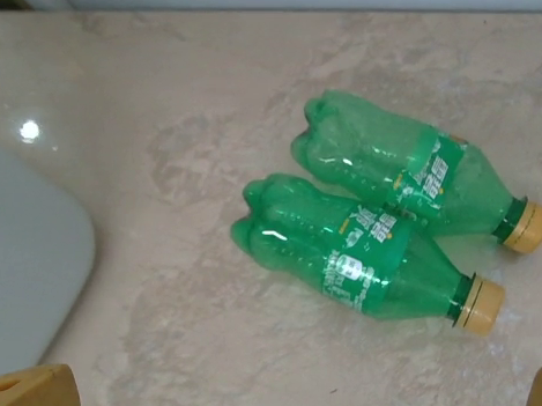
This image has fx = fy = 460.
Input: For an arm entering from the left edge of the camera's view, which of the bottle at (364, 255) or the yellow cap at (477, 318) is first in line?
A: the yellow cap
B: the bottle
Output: B
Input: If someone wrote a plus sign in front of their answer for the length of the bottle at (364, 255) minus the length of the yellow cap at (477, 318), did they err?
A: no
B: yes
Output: A
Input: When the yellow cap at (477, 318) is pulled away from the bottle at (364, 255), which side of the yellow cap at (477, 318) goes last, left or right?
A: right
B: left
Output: B
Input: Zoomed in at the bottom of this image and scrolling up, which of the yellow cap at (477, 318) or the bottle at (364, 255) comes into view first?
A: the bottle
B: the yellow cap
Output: B
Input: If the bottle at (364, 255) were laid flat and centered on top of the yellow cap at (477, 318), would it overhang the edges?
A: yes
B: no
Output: A
